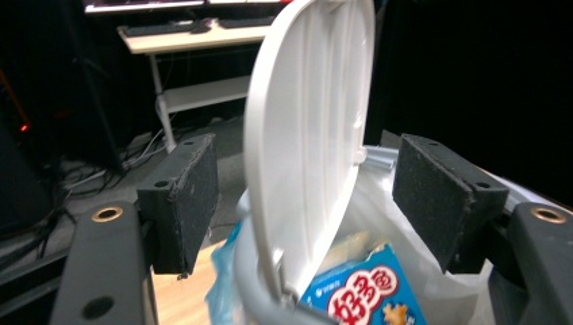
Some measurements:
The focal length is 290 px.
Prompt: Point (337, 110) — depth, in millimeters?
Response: Around 187 mm

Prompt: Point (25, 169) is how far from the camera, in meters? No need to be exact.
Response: Around 1.14 m

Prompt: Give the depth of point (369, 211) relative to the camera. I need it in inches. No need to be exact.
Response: Around 11 in

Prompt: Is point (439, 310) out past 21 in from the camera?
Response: No

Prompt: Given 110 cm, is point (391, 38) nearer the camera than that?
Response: No

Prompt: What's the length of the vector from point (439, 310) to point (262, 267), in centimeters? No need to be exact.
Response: Around 23 cm

